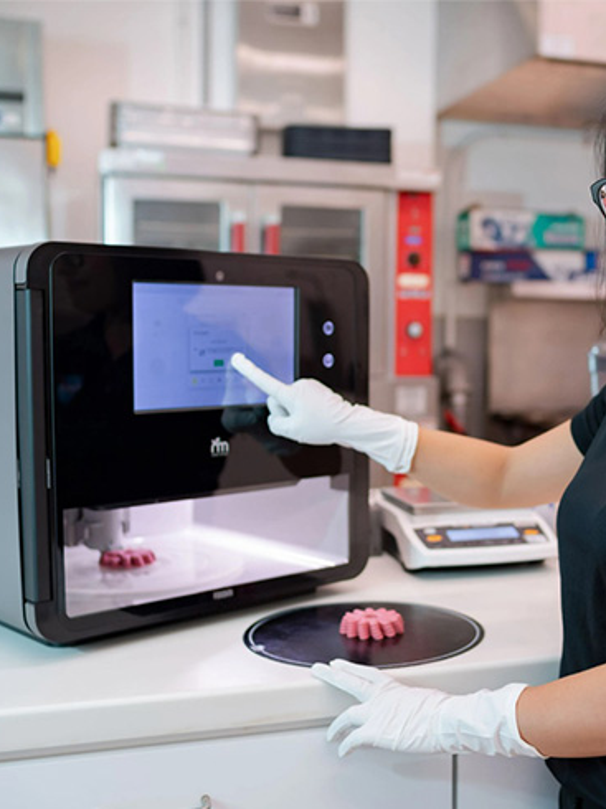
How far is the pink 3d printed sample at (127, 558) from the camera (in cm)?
135.1
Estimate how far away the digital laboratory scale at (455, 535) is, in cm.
148.8
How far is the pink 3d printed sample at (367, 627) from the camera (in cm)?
117.3
